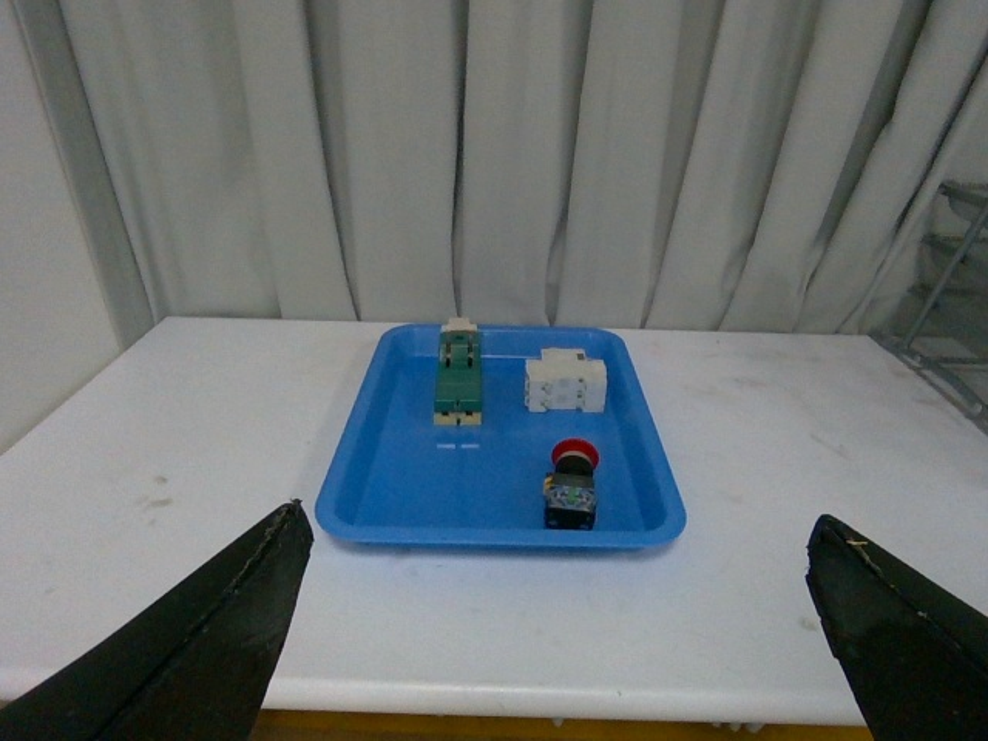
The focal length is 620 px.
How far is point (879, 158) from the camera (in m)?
0.629
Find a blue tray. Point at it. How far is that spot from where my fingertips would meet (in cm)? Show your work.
Where the fingertips would meet: at (547, 509), depth ≈ 10.2 cm
Blue tray: at (409, 482), depth ≈ 50.6 cm
Forward = object depth - fingertip depth = 50.6 - 10.2 = 40.4 cm
Right of the fingertips ≈ -7.7 cm
Down from the fingertips ≈ 6.3 cm
Straight-line distance = √(forward² + right² + down²) = √(40.4² + (-7.7)² + 6.3²) = 41.6 cm
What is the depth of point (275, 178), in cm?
64.4
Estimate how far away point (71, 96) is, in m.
0.601
